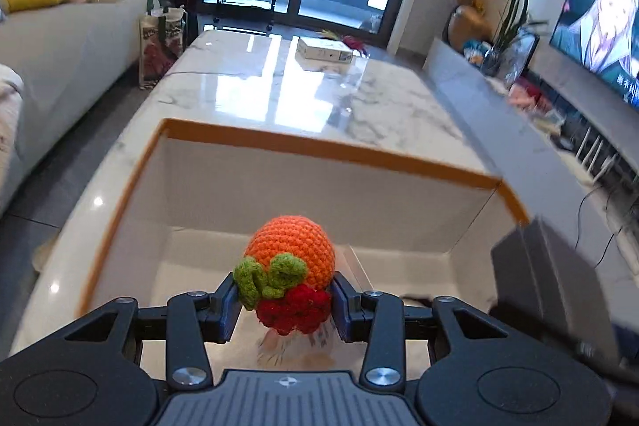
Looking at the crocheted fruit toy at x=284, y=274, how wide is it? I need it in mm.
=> 38 millimetres
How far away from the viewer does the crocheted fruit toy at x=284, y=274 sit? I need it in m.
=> 0.12 metres
